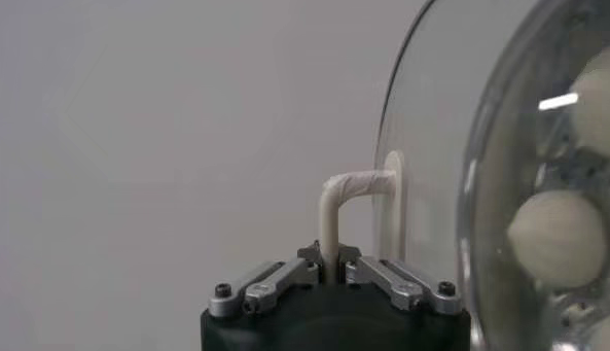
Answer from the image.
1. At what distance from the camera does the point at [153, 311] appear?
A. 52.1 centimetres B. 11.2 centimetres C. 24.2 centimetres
A. 52.1 centimetres
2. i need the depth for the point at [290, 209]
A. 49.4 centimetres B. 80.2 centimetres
A. 49.4 centimetres
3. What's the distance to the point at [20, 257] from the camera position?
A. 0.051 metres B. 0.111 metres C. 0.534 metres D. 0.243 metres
C. 0.534 metres
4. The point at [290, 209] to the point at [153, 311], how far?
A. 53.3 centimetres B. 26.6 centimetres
B. 26.6 centimetres
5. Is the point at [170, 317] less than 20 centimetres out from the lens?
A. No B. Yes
A. No
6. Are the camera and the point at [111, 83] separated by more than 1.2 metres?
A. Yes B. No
B. No
